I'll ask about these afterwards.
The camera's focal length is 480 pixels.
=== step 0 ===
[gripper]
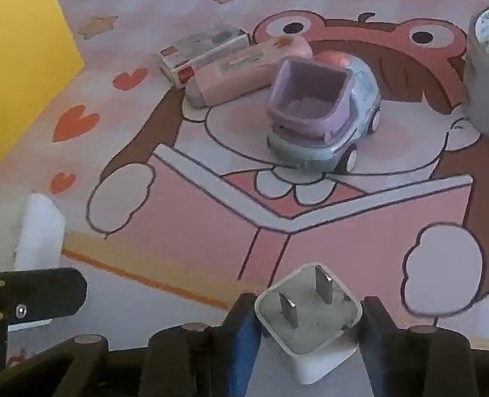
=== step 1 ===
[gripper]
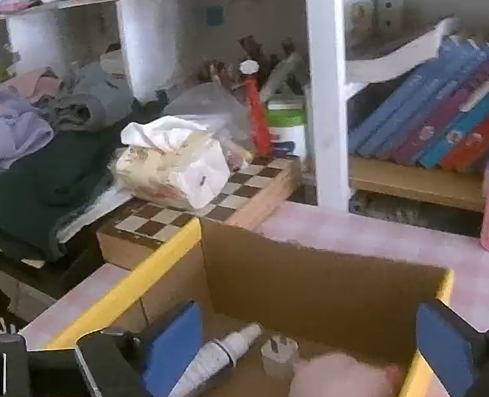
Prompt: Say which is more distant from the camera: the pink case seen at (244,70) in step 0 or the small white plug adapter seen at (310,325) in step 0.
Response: pink case

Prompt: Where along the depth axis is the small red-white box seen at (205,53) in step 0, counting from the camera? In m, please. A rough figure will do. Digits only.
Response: 0.29

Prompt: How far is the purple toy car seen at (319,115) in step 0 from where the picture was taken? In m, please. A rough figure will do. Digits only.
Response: 0.21

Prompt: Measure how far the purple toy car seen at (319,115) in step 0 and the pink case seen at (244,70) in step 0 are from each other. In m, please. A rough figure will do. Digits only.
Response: 0.08

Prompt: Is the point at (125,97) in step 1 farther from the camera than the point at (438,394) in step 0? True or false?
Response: True

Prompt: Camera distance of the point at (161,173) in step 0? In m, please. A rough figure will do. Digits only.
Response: 0.25

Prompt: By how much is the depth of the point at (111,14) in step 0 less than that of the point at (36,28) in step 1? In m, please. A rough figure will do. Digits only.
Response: 0.67

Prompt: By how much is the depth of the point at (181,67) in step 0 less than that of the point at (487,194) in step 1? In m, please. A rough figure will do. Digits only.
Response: 0.25

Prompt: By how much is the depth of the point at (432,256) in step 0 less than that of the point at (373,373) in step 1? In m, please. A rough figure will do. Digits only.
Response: 0.13

